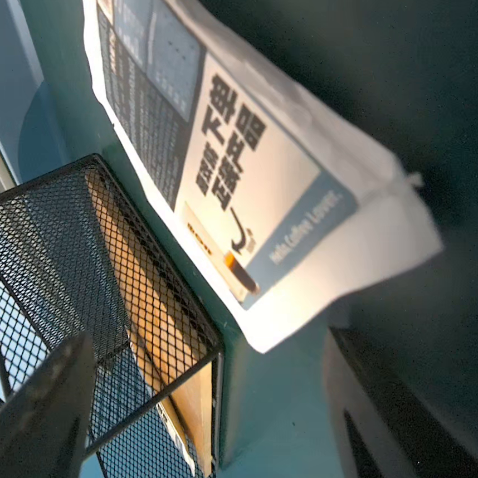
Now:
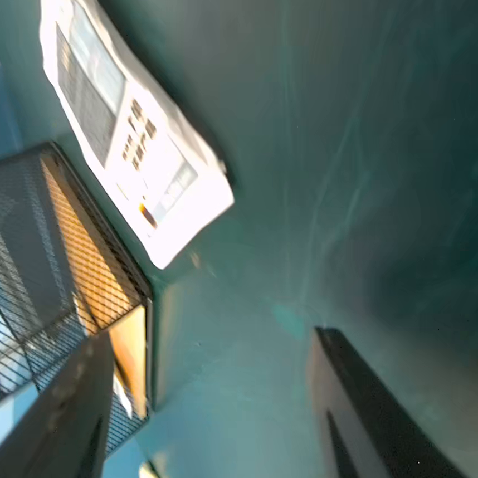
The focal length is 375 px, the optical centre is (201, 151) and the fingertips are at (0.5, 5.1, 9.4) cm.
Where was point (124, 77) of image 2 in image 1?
[199, 42]
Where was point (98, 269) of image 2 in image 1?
[152, 305]
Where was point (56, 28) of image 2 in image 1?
[97, 12]
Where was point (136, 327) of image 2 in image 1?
[203, 383]
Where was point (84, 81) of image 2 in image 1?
[137, 78]
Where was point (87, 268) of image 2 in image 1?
[140, 302]
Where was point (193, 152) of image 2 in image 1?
[342, 157]
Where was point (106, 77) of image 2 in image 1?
[168, 57]
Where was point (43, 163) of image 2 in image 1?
[87, 179]
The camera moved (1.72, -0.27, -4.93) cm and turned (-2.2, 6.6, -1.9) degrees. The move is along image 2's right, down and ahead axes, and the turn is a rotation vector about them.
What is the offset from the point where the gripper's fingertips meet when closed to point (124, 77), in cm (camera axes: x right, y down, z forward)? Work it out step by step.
Match in image 1: (199, 42)
Lens distortion: small
Corrected for the turn = (199, 42) rotated by (2.2, -6.6, 1.9) degrees = (159, 25)
Disparity in y = 25 - 77 = -52 px
Pixels from centre = 25 - 151 = -126 px
Depth = (focal length * move down - pixels from centre * move ahead) / disparity = (375 * (-0.27) - (-126) * (-4.93)) / (-52) = (-101.25 - 621.18) / (-52) = -722.43 / (-52) = 13.9 cm
Right of the camera ~ -2.9 cm
Down from the camera ~ -2.6 cm
Offset = (right, down, depth) - fingertips = (-2.9, -2.6, 13.9) - (0.5, 5.1, 9.4) = (-3.4, -7.7, 4.5) cm
Between the fingers? no
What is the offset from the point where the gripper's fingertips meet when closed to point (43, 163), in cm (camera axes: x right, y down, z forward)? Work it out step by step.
Match in image 1: (87, 179)
Lens distortion: small
Corrected for the turn = (87, 179) rotated by (2.2, -6.6, 1.9) degrees = (37, 161)
Disparity in x = 37 - 43 = -6 px, too small to triangulate
Depth by eye ~ 30.5 cm
Right of the camera = (x - centre x) * depth / focal length = (43 - 201) * 30.5 / 375 = -12.9 cm
Down from the camera = (y - centre y) * depth / focal length = (163 - 151) * 30.5 / 375 = 1.0 cm
Offset = (right, down, depth) - fingertips = (-12.9, 1.0, 30.5) - (0.5, 5.1, 9.4) = (-13.4, -4.1, 21.1) cm
Between the fingers? no
